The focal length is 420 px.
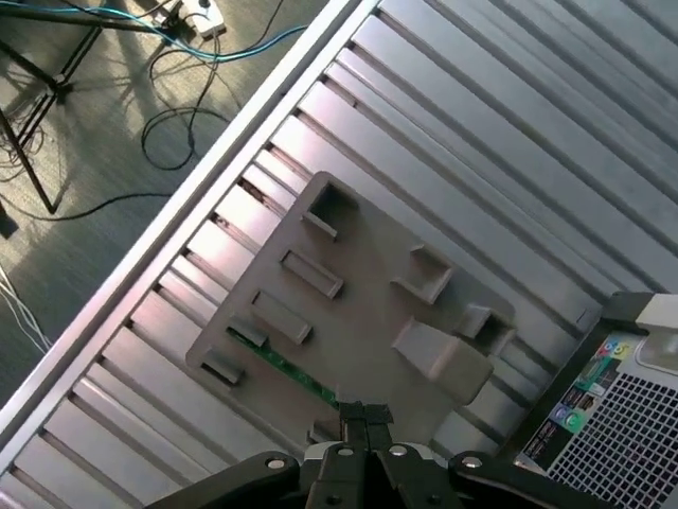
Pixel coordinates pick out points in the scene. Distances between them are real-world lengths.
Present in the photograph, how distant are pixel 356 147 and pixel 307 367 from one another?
0.20 m

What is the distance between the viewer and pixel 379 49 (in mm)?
379

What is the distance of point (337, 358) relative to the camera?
36.3 cm

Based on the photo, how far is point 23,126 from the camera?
1.17 m

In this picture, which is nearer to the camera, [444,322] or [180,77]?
[444,322]

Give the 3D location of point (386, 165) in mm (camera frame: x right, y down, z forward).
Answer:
(44, -85, 376)

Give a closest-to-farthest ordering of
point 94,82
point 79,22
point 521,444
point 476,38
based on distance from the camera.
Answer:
point 521,444 < point 476,38 < point 79,22 < point 94,82

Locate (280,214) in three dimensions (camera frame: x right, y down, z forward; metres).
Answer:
(-0.051, -0.041, 0.379)

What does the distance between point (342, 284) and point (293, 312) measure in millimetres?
48

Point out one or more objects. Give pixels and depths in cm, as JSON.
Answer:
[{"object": "grey tray", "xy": [360, 308], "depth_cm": 36.5}, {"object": "desk", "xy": [510, 139], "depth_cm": 38.0}]

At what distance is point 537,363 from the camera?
37.7 centimetres

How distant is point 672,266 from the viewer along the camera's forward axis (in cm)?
38.2

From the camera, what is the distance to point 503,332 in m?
0.34

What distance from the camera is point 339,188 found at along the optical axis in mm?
330

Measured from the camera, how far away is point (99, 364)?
1.199ft

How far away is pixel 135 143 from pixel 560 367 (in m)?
1.21

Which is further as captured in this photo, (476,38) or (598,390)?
(476,38)

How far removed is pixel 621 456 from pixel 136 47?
141.1 cm
